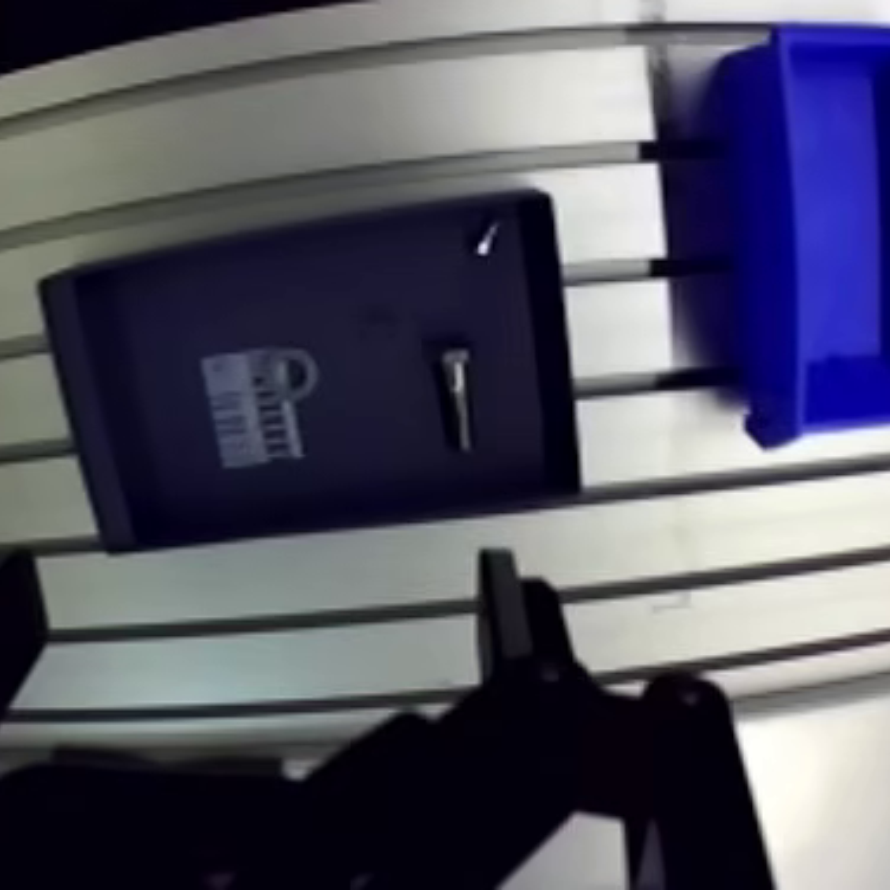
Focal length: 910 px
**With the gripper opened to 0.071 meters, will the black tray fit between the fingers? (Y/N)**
N

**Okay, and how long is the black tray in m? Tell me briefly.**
0.208 meters, roughly.

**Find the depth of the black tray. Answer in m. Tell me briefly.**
I'd estimate 0.379 meters.

